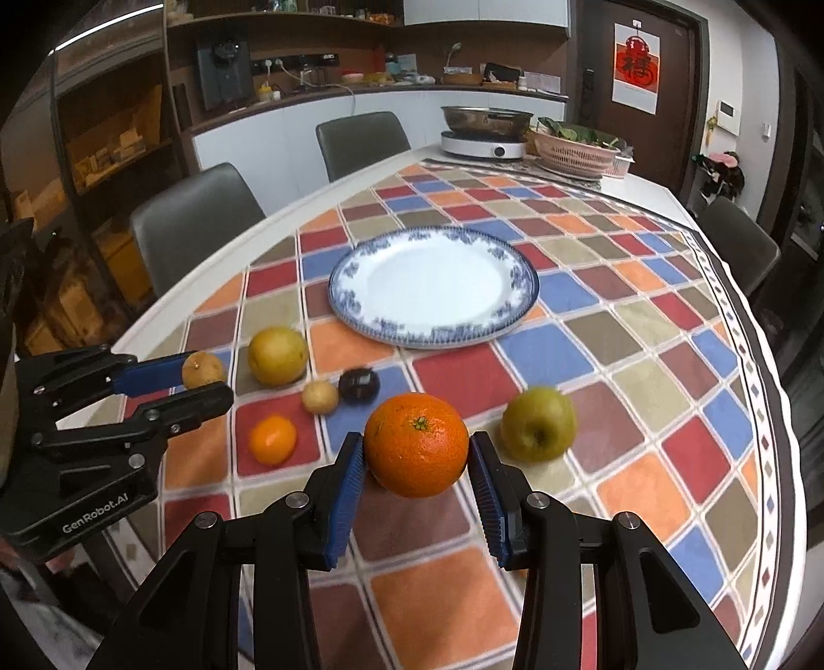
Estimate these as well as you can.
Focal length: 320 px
The real width of the small tan fruit is roughly 1.1 inches.
The real width of the dark plum is roughly 1.2 inches.
Of the yellow pear and the pink basket, the more remote from the camera is the pink basket.
Of the small tan fruit and the green apple, the one in front from the camera's view is the green apple.
Of the checked cloth and the empty blue-rimmed white plate, the camera is closer to the checked cloth.
